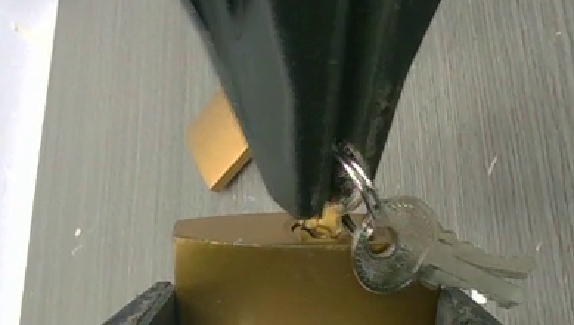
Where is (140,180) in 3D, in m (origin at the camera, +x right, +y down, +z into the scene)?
(-0.123, 0.017, 0.548)

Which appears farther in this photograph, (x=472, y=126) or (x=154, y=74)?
(x=154, y=74)

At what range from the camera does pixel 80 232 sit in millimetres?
600

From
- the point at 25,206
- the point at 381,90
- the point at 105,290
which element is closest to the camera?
the point at 381,90

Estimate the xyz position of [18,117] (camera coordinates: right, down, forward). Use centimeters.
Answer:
(-30.3, -4.9, 74.0)

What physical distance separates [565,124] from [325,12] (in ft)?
0.759

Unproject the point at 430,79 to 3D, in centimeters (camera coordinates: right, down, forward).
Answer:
(8.0, -4.6, 35.9)

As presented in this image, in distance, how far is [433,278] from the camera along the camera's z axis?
5.00 inches

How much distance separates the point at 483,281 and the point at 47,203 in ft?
2.014

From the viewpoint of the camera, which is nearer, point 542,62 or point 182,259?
point 182,259

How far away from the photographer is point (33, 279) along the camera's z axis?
2.117 feet

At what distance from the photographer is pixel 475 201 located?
315 mm

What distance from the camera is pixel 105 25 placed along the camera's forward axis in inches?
26.81

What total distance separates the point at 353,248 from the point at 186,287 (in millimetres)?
36

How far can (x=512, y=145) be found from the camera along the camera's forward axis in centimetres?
31.0

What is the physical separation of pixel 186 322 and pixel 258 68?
0.056m

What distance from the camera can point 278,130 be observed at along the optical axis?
4.48 inches

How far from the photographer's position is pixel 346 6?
101 mm

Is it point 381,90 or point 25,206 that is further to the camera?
point 25,206

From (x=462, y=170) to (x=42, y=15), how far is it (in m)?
0.636

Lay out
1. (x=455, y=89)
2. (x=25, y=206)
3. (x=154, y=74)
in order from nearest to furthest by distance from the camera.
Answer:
1. (x=455, y=89)
2. (x=154, y=74)
3. (x=25, y=206)

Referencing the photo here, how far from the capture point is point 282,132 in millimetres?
112
